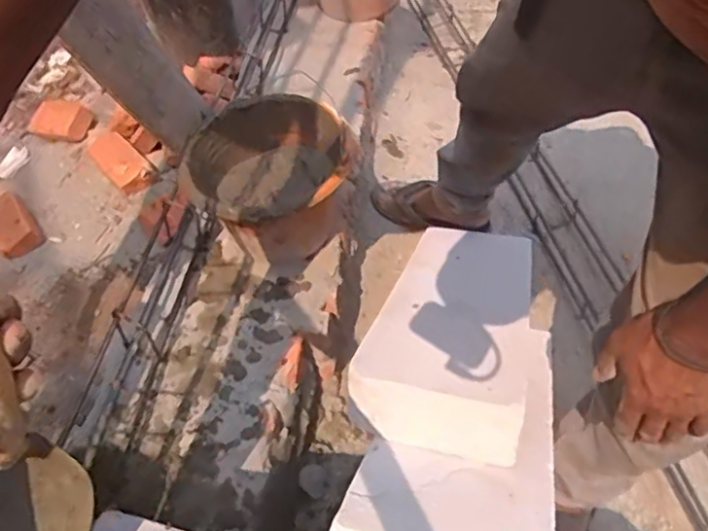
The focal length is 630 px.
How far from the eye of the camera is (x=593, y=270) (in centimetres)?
116.5

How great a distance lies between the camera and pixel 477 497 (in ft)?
2.060

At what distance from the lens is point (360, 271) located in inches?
46.83

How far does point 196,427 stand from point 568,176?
3.365 feet

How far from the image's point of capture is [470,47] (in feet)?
5.396

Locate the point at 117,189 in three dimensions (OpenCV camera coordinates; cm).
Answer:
(-47.8, -15.4, 126.8)

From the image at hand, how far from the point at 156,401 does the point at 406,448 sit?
34.8cm

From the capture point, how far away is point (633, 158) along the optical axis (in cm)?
139.7

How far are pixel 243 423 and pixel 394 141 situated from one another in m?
0.777

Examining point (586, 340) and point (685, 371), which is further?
point (586, 340)

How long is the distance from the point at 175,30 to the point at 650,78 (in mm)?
1133

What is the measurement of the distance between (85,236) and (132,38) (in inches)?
21.97

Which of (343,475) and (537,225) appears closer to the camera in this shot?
(343,475)

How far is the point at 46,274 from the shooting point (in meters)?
1.179

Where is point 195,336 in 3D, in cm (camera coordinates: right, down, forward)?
(-22.4, 10.0, 89.2)

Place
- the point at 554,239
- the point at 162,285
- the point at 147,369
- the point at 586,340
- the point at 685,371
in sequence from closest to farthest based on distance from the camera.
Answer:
the point at 685,371, the point at 147,369, the point at 162,285, the point at 586,340, the point at 554,239

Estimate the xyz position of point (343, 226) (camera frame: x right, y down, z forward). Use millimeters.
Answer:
(-17, -64, 1023)

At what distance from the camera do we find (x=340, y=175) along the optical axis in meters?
0.844

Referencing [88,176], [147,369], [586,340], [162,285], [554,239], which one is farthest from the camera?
[88,176]

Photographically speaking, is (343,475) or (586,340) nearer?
(343,475)

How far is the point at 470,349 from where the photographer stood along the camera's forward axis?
0.764 metres

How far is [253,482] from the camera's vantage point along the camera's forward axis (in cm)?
76.1

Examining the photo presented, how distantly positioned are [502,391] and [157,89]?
24.98 inches
